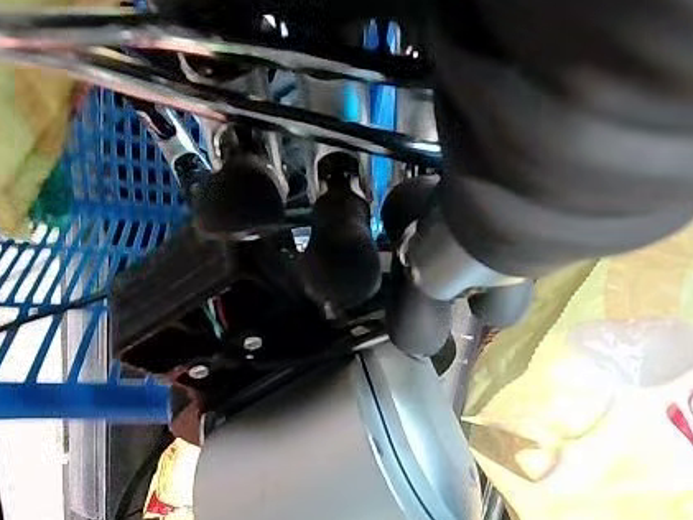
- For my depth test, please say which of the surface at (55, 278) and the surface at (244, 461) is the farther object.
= surface at (55, 278)
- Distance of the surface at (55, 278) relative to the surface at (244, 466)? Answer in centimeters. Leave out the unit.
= 33.8
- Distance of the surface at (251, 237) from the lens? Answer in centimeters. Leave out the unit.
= 12.1
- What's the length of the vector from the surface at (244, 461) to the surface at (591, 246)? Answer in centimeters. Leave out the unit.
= 9.9
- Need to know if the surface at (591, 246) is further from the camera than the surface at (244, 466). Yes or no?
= No.
